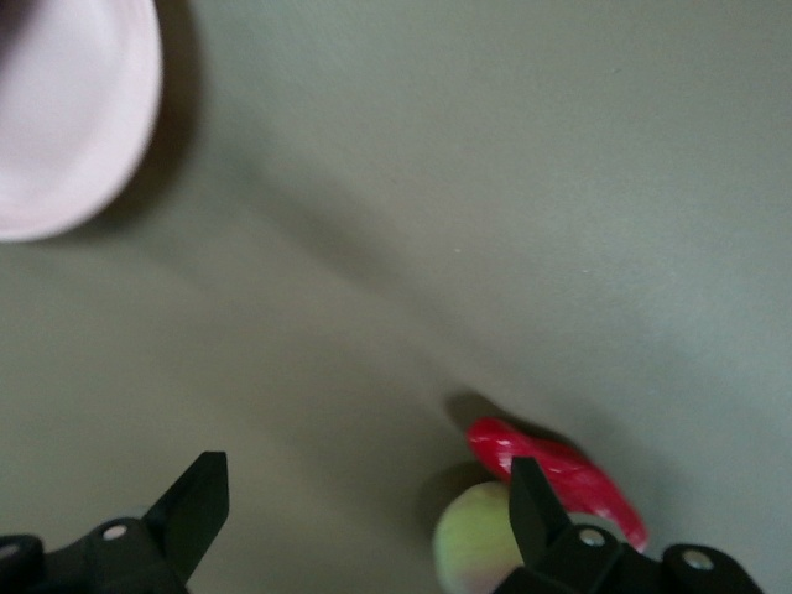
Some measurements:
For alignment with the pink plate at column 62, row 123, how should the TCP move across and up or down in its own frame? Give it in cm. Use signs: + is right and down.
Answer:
-16.6, -14.8
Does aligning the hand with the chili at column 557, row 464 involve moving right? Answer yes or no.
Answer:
yes
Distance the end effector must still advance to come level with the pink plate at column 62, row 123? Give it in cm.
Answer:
9.8
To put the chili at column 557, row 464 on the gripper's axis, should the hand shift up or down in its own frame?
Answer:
down
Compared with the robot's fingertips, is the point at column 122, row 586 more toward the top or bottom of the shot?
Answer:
bottom
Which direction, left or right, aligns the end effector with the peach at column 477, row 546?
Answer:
right
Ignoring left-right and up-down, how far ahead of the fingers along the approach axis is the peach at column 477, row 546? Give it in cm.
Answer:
10.2
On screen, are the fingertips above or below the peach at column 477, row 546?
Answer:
above
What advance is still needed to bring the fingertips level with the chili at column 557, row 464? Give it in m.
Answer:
0.107
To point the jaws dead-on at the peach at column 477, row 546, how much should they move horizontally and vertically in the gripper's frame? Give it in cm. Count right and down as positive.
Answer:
5.4, 8.7
